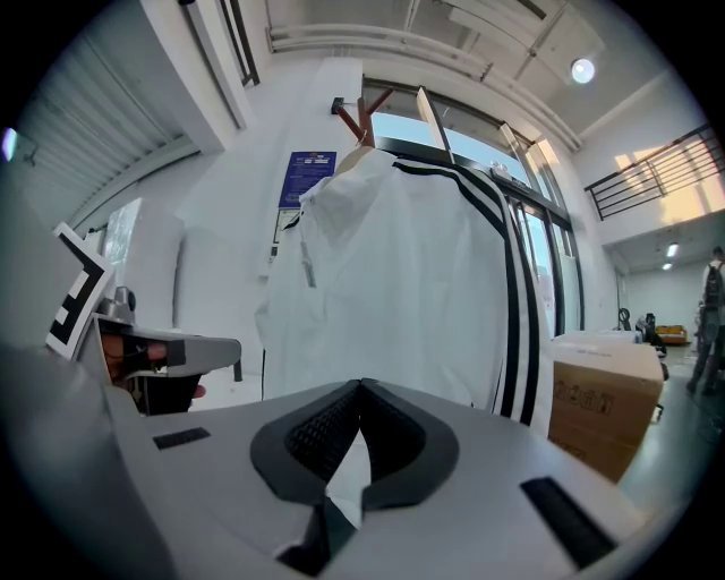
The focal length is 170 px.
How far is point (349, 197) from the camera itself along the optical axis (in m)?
0.22

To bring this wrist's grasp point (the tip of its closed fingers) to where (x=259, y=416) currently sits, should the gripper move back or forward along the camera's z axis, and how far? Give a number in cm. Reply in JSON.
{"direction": "back", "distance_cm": 4.6}

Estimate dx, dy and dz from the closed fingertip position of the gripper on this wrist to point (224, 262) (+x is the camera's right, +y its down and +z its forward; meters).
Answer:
(-0.772, -0.231, 0.705)

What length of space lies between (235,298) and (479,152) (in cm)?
288.6

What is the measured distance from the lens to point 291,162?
89.6 centimetres

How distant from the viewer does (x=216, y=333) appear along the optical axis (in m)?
0.77

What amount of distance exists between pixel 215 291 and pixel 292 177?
81.3 centimetres

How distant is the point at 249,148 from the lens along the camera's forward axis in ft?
2.92

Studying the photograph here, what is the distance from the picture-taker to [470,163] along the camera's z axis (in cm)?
138.9

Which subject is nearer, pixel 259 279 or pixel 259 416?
pixel 259 416

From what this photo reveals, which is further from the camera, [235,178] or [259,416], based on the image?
[235,178]

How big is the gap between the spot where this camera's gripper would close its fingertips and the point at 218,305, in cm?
104.5

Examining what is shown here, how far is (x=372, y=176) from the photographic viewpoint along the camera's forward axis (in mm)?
225

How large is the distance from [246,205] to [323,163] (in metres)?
0.54

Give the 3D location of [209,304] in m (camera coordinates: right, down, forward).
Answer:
(-0.868, 0.060, 0.779)

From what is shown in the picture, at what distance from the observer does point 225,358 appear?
139mm

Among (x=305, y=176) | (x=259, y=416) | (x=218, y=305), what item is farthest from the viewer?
(x=305, y=176)

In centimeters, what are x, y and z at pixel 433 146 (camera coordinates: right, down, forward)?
(72.9, -150.5, 135.8)

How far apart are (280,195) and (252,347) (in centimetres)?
87.1

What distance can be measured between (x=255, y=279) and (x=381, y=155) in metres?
0.86

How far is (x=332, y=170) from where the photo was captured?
0.92m

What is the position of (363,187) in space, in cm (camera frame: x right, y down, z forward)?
(0.1, -15.2, 22.2)

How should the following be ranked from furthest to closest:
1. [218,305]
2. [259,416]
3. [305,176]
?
[305,176]
[218,305]
[259,416]

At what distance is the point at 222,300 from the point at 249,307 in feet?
0.59

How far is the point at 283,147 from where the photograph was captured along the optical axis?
905 millimetres
